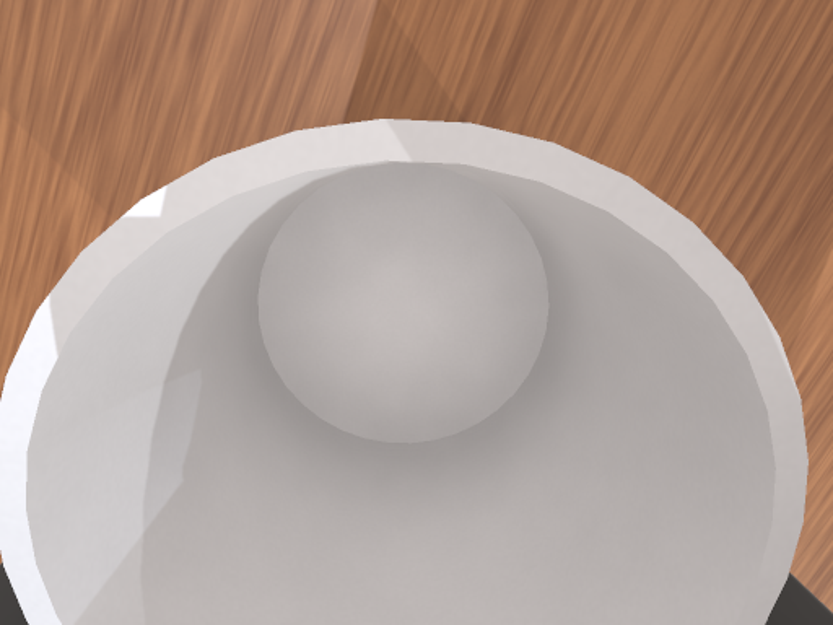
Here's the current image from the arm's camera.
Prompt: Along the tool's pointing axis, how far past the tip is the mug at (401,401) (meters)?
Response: 0.052

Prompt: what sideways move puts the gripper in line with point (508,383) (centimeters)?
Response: 2.5 to the right

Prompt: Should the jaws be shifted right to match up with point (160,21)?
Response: nope

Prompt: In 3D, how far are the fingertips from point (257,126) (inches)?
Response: 3.6

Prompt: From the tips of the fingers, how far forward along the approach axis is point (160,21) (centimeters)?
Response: 5.5

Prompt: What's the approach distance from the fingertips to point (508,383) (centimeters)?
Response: 5.3

